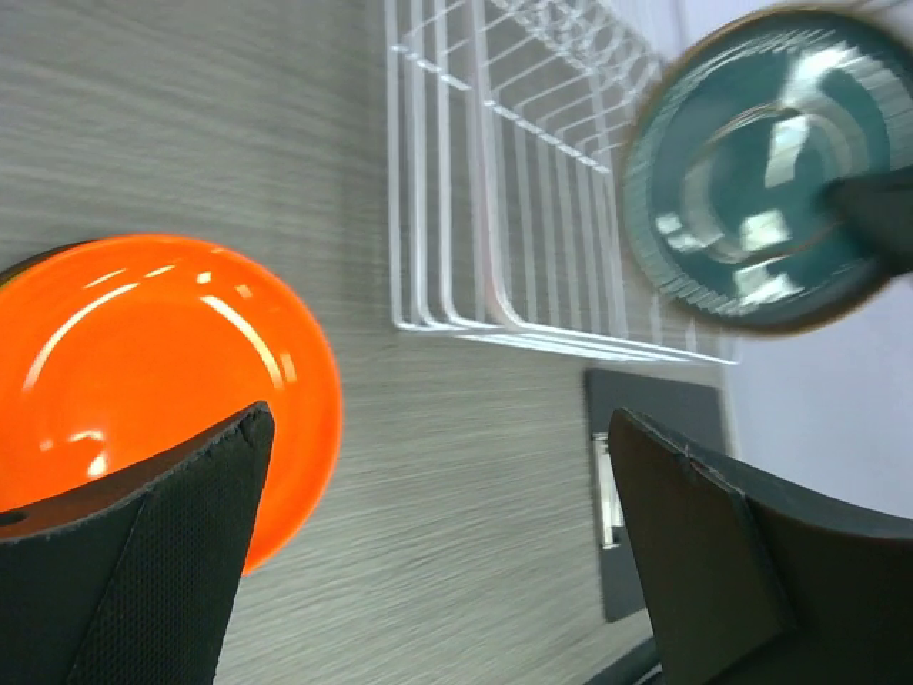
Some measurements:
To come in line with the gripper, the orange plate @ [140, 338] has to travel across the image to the right.
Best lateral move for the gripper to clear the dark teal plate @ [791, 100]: left.
